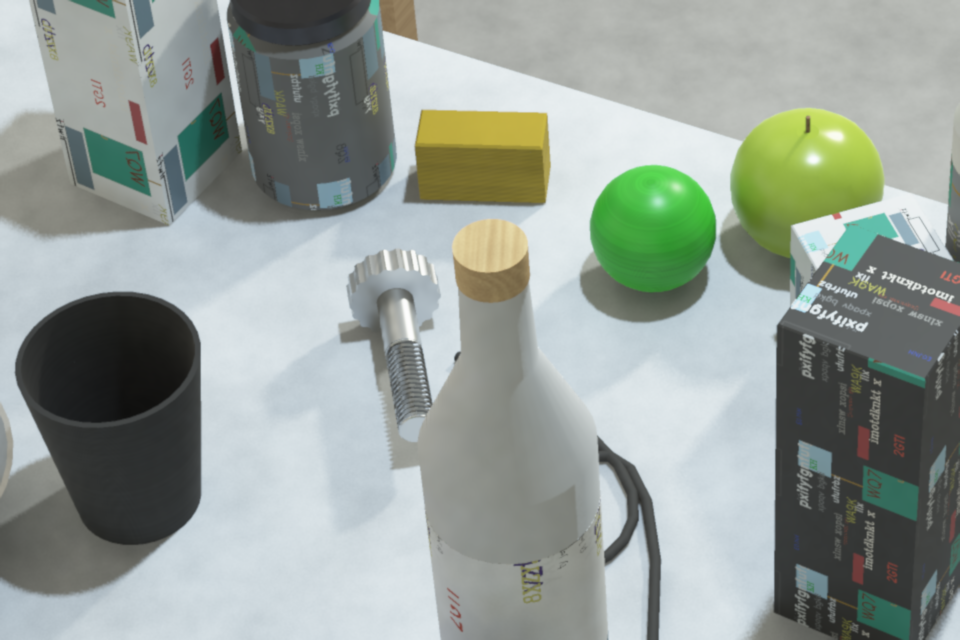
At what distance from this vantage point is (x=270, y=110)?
1.562m

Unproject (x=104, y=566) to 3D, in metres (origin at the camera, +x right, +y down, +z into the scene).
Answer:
(-0.185, 0.121, 1.448)

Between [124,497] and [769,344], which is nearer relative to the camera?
[124,497]

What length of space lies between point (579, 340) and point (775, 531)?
0.215m

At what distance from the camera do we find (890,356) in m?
1.240

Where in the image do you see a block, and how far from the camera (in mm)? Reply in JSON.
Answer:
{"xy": [483, 156], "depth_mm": 1585}

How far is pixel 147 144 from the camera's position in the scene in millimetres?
1573

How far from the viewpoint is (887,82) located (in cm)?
306.3

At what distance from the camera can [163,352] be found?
1.448 metres

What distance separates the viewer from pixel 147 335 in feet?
4.745

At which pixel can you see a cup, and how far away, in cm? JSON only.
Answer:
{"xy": [111, 382], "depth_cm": 146.6}

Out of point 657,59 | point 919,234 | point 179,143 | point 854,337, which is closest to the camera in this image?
point 854,337

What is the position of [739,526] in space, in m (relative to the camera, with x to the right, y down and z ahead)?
(0.127, 0.101, 1.439)

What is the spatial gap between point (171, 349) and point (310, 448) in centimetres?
9.7

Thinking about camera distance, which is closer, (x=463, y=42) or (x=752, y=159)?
(x=752, y=159)

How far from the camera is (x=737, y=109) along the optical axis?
3.049 m

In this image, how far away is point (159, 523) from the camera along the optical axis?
4.746 feet

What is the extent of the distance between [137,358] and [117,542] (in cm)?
9.2

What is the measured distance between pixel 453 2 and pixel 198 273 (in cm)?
164.9
